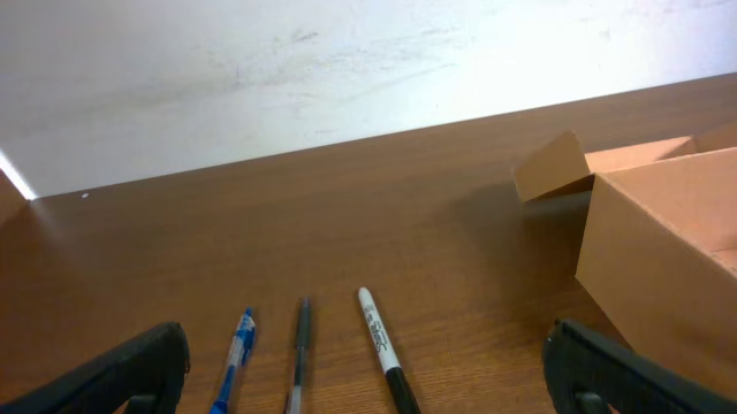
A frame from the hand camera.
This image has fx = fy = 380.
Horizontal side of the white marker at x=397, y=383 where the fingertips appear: left
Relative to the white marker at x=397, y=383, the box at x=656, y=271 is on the right in the image.
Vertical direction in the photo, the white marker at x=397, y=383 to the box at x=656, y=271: up.
